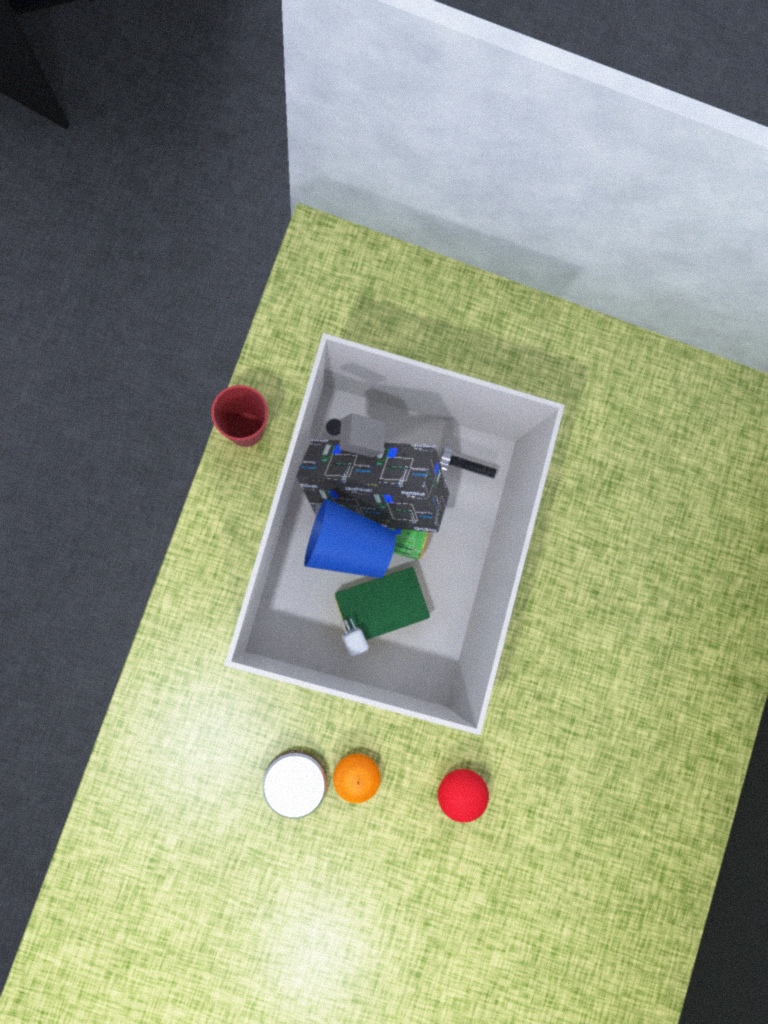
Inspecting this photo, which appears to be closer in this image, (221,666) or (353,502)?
(353,502)

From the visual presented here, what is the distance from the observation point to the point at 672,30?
2259 millimetres

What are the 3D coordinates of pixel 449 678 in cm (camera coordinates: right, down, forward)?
(9.1, 23.2, 119.9)

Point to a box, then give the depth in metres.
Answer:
(378,483), 1.041 metres

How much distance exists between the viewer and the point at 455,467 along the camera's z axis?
4.040 ft

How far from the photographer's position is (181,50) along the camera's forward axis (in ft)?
7.004

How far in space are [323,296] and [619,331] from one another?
0.441 m

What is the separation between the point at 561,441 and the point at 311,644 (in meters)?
0.463

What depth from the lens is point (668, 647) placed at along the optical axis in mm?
1234

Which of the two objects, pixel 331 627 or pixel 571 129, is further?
pixel 331 627

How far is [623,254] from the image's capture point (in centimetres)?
109.5

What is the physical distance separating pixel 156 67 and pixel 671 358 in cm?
156.4

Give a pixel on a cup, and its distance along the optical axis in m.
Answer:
(240, 414), 1.211 m

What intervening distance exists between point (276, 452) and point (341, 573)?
0.194 meters

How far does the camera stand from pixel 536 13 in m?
2.230

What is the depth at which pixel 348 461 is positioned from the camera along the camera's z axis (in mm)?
1072

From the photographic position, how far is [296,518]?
120.4cm

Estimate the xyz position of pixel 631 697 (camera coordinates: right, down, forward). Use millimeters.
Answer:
(351, 263, 1221)

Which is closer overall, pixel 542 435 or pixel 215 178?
pixel 542 435
